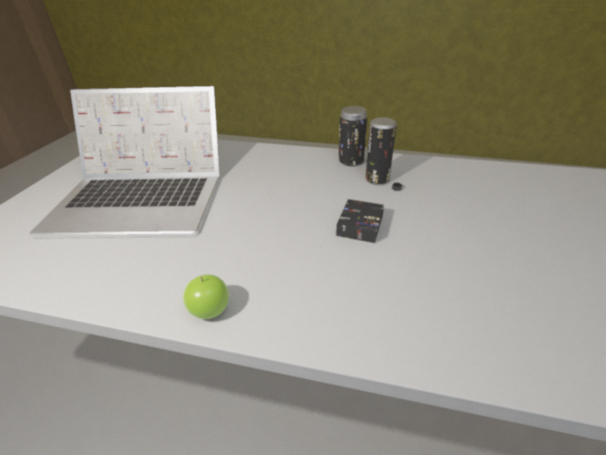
**Question:** does point (126, 109) sit further than 30 cm away from the lens
[a] No [b] Yes
**Answer:** b

**Question:** Which is farther out, the laptop at (139, 164) or the box at (360, 221)?
[a] the laptop [b] the box
**Answer:** a

**Question:** Estimate, in the real 3D scene, the distance from the can at (380, 150) to the box at (360, 221).
[a] 18 cm [b] 37 cm
**Answer:** a

